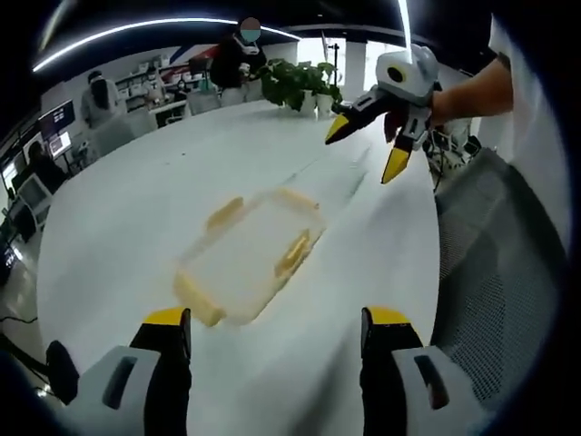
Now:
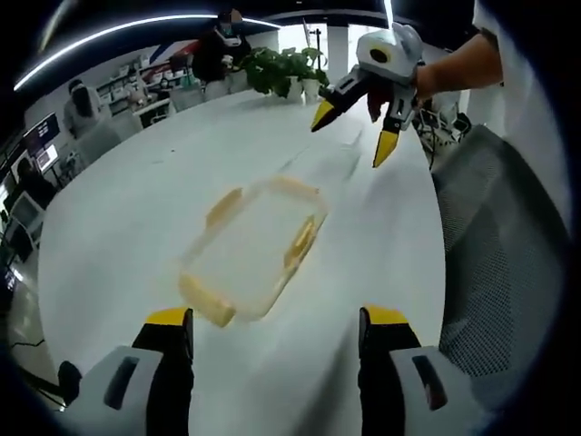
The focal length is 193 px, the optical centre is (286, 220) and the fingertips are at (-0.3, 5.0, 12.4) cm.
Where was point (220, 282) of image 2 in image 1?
[214, 286]
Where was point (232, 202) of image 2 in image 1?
[234, 209]
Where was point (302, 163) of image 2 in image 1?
[308, 177]
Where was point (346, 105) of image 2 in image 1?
[363, 122]
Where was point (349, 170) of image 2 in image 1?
[353, 187]
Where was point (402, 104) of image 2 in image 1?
[416, 123]
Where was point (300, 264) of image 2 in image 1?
[291, 276]
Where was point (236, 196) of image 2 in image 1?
[237, 204]
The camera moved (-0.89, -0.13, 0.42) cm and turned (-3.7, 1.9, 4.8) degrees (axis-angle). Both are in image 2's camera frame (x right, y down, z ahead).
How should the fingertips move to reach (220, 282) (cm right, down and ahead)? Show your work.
Same point in image 1: (214, 286)
Lens distortion: small
Corrected for the turn = (214, 286) rotated by (3.7, -1.9, -4.8) degrees = (213, 279)
Disparity in x = 213 − 220 = -7 px, too small to triangulate
Depth ≈ 17.6 cm
Right of the camera ≈ -6.5 cm
Down from the camera ≈ 6.2 cm
Offset = (right, down, depth) − fingertips = (-6.5, 6.2, 17.6) − (-0.3, 5.0, 12.4) = (-6.2, 1.2, 5.2) cm
Between the fingers? no
